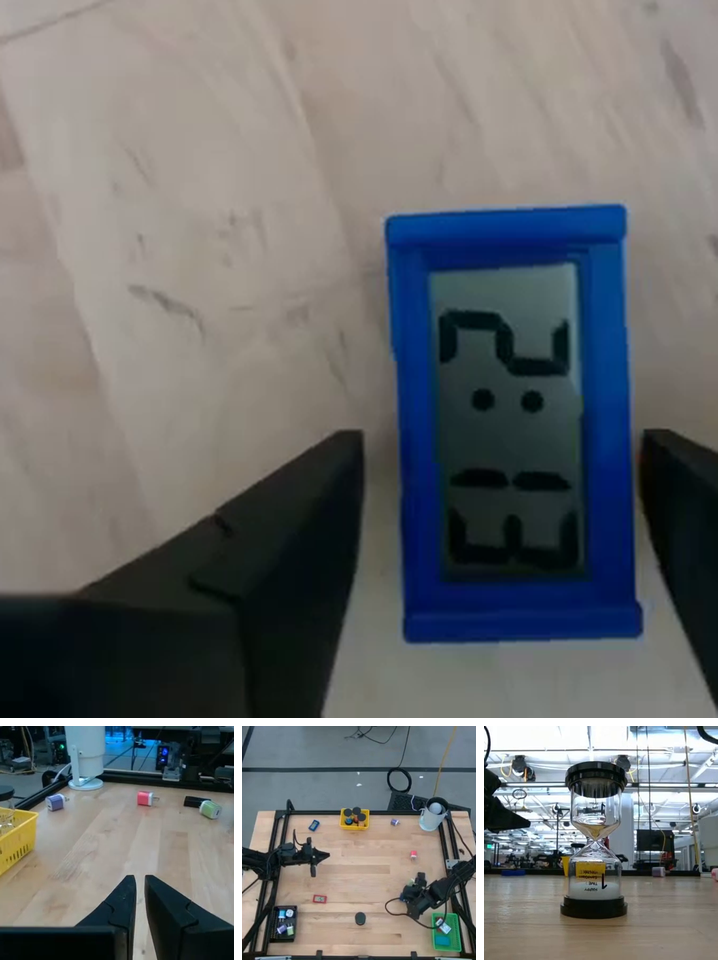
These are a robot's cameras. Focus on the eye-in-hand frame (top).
### Estimate the camera's range to the blue digital clock at (506, 421).
97 millimetres

